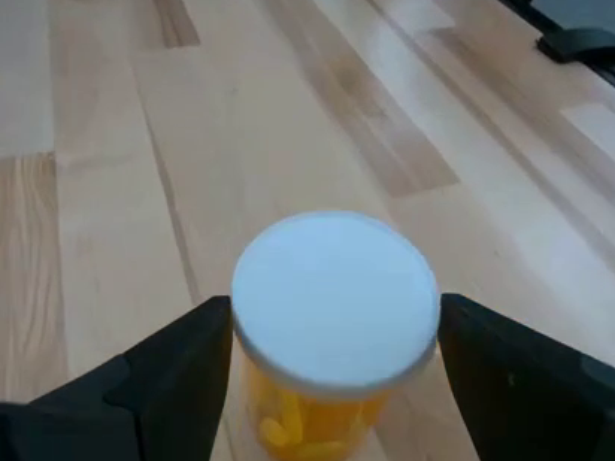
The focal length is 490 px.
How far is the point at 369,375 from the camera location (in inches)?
3.44

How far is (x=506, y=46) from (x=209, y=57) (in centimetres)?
19.5

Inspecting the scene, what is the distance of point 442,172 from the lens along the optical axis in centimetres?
23.3

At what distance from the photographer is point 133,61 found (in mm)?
276

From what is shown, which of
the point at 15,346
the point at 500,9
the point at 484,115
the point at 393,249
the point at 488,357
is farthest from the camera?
the point at 500,9

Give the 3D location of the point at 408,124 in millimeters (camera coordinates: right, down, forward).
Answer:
(53, -56, 257)

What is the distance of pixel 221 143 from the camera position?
234 mm

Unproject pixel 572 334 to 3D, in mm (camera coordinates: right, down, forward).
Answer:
(98, 39, 179)

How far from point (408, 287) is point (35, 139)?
203mm

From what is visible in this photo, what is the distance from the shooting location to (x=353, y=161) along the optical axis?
23.3 cm

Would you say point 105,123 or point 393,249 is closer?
point 393,249

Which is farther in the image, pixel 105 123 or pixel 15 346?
pixel 105 123

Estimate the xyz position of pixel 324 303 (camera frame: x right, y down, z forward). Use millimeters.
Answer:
(3, 15, 96)

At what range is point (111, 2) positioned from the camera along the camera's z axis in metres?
0.322

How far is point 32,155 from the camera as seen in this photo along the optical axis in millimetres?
218

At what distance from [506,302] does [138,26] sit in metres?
0.268

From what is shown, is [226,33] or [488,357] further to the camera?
[226,33]

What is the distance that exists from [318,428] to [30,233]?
0.144 metres

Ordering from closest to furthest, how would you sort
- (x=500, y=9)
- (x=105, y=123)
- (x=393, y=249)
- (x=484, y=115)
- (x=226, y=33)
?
(x=393, y=249)
(x=105, y=123)
(x=484, y=115)
(x=226, y=33)
(x=500, y=9)

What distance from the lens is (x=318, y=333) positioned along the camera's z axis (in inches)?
3.62

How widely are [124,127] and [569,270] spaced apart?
0.695ft

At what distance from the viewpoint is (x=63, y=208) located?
0.199m

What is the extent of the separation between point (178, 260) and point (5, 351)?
0.065m
